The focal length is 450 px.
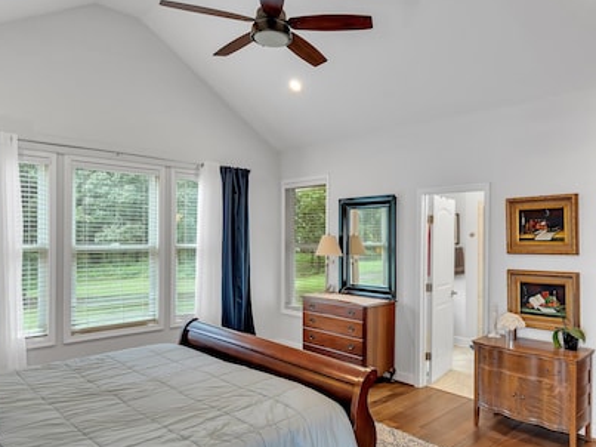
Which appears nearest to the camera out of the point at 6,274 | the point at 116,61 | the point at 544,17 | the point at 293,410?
the point at 293,410

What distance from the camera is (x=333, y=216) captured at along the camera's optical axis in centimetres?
529

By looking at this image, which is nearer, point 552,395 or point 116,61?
point 552,395

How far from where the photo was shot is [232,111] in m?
5.52

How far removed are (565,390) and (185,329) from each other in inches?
112

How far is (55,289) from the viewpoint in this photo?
437 cm

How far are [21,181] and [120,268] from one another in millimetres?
1140

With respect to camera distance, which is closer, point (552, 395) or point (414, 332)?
point (552, 395)

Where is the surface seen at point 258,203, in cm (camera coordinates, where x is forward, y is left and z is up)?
(575, 47, 24)

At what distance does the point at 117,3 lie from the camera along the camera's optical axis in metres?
4.51

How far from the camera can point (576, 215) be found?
3182 millimetres

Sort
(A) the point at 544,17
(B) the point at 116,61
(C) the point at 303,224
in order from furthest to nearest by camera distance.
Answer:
1. (C) the point at 303,224
2. (B) the point at 116,61
3. (A) the point at 544,17

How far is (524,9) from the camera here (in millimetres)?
2864

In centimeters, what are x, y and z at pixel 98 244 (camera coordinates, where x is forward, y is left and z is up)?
(463, 189, -22)

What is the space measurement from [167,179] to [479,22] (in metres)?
3.42

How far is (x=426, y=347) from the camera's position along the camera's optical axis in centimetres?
437

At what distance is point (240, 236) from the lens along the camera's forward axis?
5.40 m

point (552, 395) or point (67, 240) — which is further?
point (67, 240)

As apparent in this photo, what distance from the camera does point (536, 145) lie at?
349 centimetres

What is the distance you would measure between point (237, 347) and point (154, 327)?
223 cm

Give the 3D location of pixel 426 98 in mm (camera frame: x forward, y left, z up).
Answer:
(4028, -1195, 1147)

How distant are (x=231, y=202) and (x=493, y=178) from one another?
295 centimetres

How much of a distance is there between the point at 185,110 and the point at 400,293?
3054 millimetres
